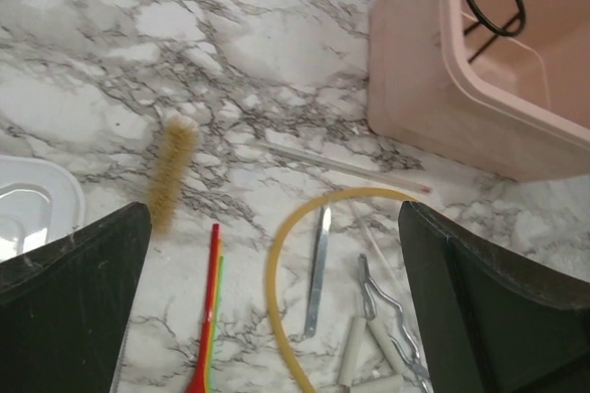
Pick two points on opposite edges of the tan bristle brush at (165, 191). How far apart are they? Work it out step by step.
Real span ≈ 9.5 cm
Edge pixels: (156, 234), (183, 118)
Apparent span = √((183 - 156)² + (234 - 118)²) = 119 px
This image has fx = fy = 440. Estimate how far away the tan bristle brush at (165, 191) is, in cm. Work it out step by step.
Depth = focal length × real span / apparent span = 440 × 9.5 / 119 = 35.1 cm
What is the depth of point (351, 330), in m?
0.366
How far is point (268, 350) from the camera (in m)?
0.332
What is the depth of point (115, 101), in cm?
33.5
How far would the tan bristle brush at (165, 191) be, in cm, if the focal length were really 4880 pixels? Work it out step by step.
Depth = focal length × real span / apparent span = 4880 × 9.5 / 119 = 389.6 cm
